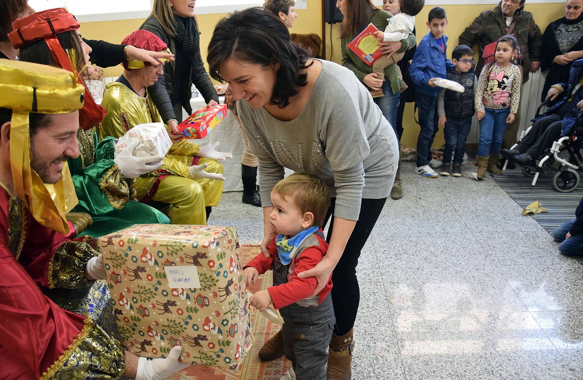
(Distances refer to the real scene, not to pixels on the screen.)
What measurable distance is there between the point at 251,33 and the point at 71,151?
0.60 meters

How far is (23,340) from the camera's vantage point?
3.54 ft

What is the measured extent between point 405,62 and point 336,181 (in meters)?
3.26

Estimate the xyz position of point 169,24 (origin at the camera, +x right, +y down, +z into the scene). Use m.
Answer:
(-0.74, -1.01, 2.65)

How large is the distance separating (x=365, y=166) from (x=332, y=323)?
1.91ft

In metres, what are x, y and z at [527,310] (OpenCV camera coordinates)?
(1.24, 0.63, 2.29)

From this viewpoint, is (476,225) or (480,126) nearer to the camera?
(476,225)

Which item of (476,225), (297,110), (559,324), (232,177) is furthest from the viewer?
(232,177)

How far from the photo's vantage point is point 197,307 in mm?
1187

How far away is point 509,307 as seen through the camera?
231cm

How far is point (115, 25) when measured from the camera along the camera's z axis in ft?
15.3

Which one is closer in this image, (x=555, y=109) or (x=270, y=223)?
(x=270, y=223)

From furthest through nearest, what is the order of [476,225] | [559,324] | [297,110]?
[476,225]
[559,324]
[297,110]

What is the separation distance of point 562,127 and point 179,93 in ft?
10.9

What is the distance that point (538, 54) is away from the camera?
15.2 ft

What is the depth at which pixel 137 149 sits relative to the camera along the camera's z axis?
1812 mm

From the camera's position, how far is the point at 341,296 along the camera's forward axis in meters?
1.70

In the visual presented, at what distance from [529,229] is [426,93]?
165cm

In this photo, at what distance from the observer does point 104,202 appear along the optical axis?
1795 millimetres

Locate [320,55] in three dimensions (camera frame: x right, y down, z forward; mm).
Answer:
(328, -1504, 4875)

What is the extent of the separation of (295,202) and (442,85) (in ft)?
9.76

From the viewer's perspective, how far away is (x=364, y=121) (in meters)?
1.46
